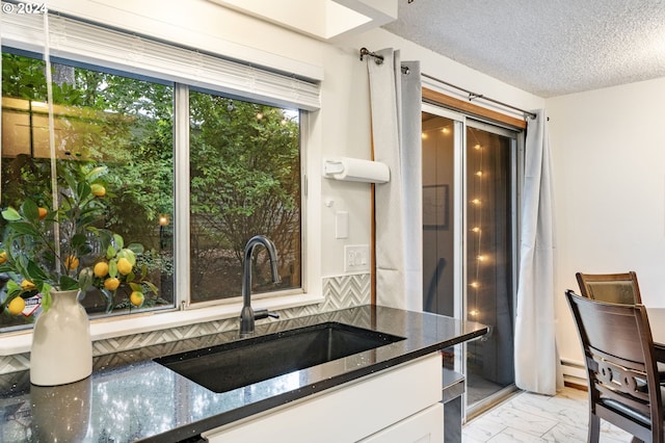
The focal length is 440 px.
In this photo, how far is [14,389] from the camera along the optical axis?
1.08m

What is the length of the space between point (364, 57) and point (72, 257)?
1627 millimetres

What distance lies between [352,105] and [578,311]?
151 centimetres

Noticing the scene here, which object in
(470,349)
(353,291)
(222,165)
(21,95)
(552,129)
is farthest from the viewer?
(552,129)

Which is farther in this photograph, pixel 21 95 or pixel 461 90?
pixel 461 90

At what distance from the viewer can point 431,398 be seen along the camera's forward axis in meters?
1.53

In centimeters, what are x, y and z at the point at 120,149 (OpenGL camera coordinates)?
(-76, 26, -155)

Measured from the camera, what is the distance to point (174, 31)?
1.53m

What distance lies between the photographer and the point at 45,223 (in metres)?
1.15

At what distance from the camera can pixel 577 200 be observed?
3631 mm

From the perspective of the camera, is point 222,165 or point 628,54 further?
point 628,54

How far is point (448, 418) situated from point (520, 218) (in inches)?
91.4

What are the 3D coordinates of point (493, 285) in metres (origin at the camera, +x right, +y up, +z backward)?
(1.27, -0.50, -3.45)

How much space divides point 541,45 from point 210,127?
6.64 ft

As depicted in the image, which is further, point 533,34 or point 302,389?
point 533,34

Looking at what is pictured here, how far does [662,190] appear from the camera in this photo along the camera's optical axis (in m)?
3.23

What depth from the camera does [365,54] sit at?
7.07 ft

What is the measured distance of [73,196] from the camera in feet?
4.14

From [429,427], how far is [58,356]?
3.81 feet

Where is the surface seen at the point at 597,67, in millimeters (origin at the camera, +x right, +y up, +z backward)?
(1819, 1057, -2992)

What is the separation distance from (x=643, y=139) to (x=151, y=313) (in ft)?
11.8

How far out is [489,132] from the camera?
3.38 meters

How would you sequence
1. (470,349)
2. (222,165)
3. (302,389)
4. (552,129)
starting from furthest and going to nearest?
(552,129)
(470,349)
(222,165)
(302,389)
